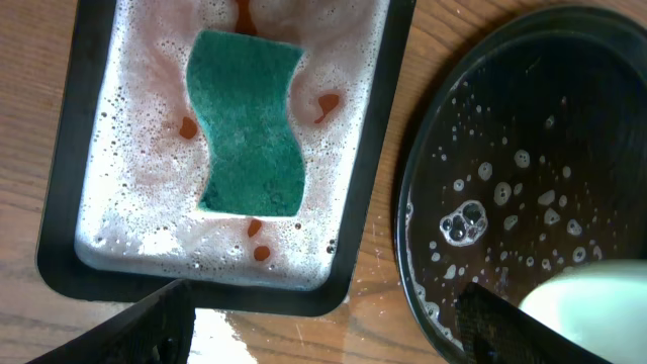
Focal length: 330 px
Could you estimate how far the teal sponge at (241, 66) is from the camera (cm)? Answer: 20 centimeters
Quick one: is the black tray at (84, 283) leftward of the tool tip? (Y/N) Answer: Y
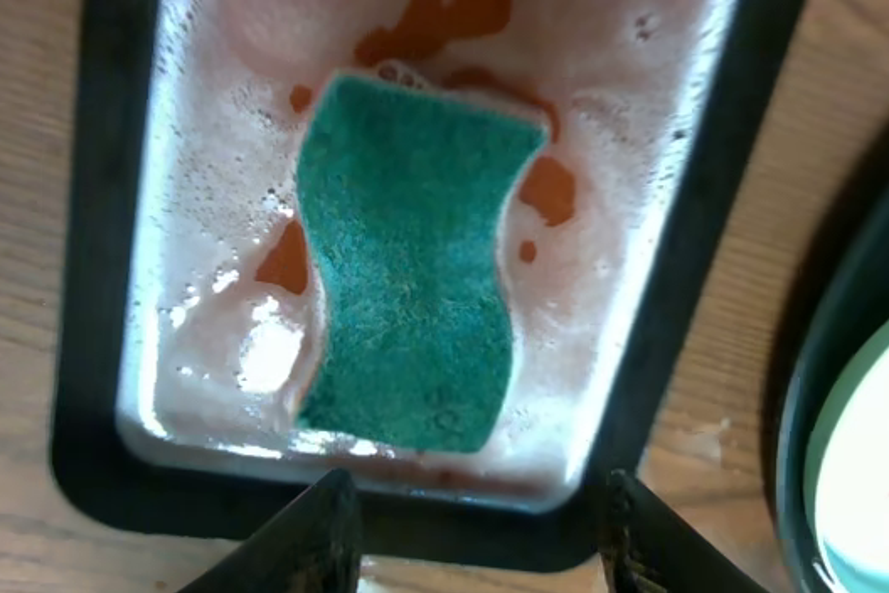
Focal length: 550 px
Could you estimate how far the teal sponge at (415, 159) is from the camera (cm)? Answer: 17 centimeters
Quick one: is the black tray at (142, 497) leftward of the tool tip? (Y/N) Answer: Y
